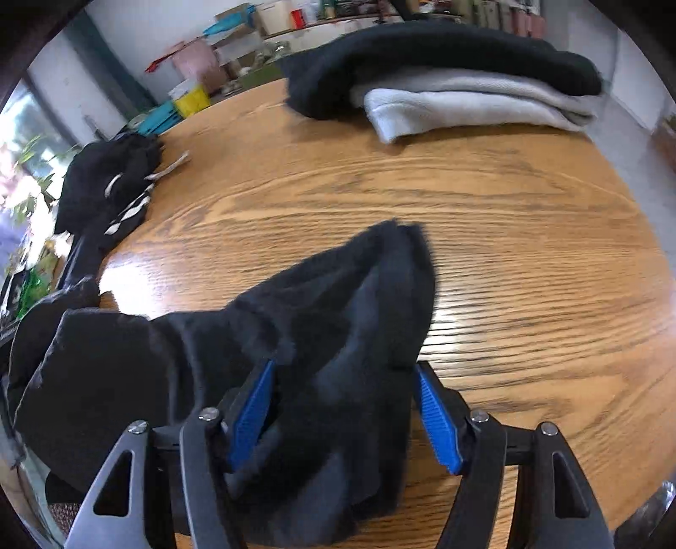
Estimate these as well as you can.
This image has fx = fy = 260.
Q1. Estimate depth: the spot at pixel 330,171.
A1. 7.9 inches

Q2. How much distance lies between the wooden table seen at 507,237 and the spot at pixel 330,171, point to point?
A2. 5.7 inches

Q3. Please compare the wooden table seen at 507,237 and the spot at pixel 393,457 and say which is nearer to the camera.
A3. the spot at pixel 393,457

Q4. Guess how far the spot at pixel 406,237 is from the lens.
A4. 5.8 inches

